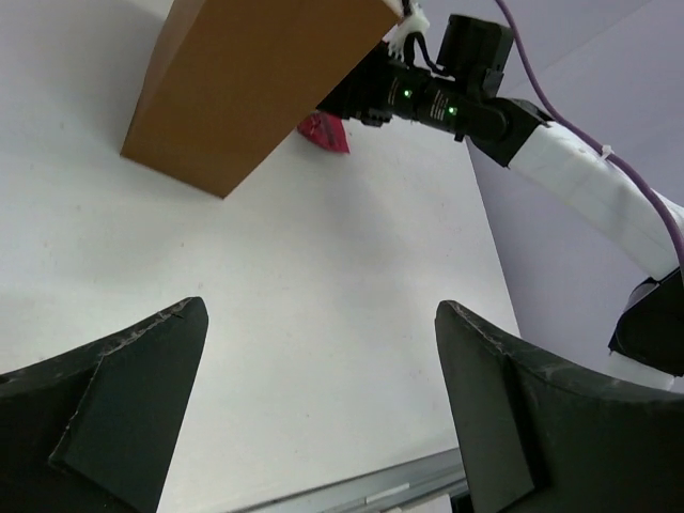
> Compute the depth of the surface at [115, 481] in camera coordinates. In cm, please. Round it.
About 9 cm.
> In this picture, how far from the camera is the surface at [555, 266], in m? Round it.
About 0.83 m.
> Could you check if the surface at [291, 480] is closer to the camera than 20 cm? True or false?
False.
